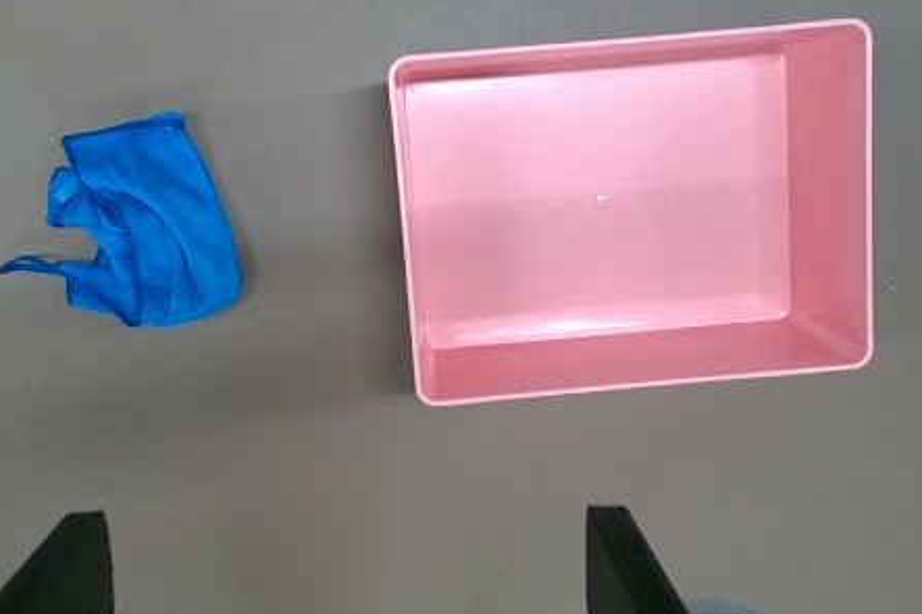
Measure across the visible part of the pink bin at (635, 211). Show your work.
Real size ≈ 33.8 cm
Opposite edges: (403, 232), (868, 193)
Size in pixels = sqrt((868 - 403)^2 + (232 - 193)^2) = 467 px
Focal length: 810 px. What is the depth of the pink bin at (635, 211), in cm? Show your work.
Depth = focal length * real size / size in pixels = 810 * 33.8 / 467 = 58.6 cm
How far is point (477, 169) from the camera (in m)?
0.643
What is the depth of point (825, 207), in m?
0.602
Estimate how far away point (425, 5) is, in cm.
62.6
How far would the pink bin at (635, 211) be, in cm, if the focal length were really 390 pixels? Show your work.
Depth = focal length * real size / size in pixels = 390 * 33.8 / 467 = 28.2 cm
